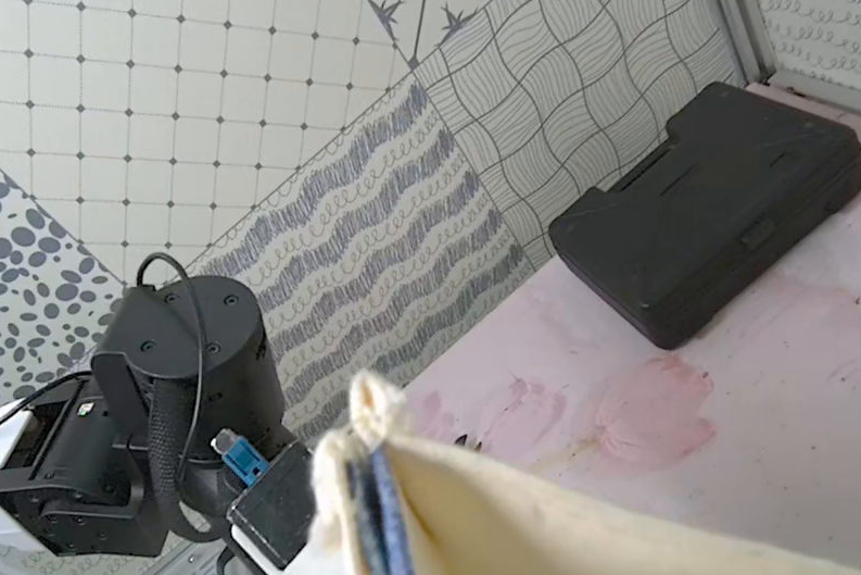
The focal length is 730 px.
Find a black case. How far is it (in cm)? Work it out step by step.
Location: (750, 174)
Edge pixels: (602, 295), (811, 114)
Apparent span = √((811 - 602)² + (295 - 114)²) = 276 px
Physical span ≈ 23.3 cm
Depth = focal length · physical span / apparent span = 730 · 23.3 / 276 = 61.6 cm
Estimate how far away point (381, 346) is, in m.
0.864
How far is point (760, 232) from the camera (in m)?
0.619
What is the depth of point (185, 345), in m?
0.309
